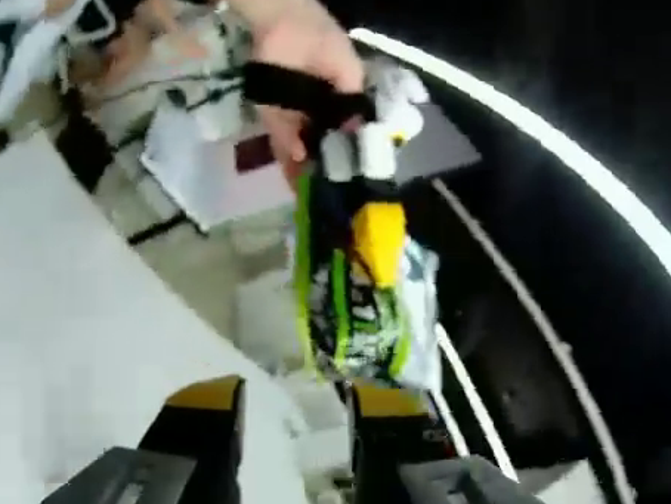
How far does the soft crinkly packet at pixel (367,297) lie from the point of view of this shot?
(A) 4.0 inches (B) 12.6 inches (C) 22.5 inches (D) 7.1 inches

(D) 7.1 inches

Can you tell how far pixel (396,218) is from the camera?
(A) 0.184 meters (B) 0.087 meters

(A) 0.184 meters

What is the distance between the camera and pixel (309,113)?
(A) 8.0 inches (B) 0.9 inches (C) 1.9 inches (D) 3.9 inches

(A) 8.0 inches

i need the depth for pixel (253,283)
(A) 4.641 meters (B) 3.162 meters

(B) 3.162 meters

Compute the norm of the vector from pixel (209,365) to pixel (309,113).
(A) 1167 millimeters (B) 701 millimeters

(B) 701 millimeters

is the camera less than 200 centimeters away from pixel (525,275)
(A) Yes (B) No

(B) No

